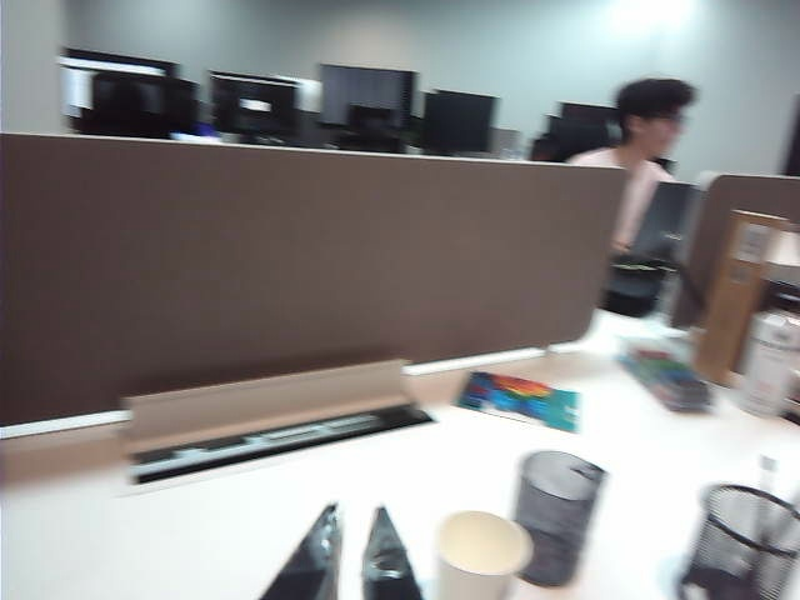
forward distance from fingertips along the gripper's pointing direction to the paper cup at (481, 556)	253 mm
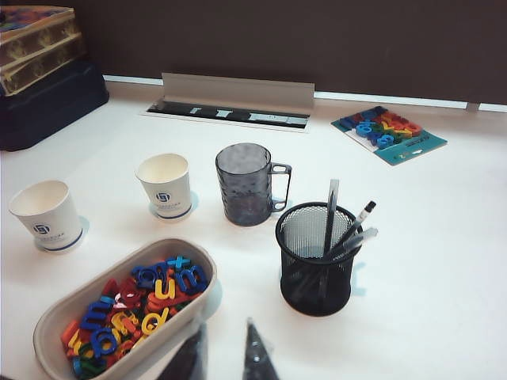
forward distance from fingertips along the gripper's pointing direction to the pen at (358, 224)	238 mm
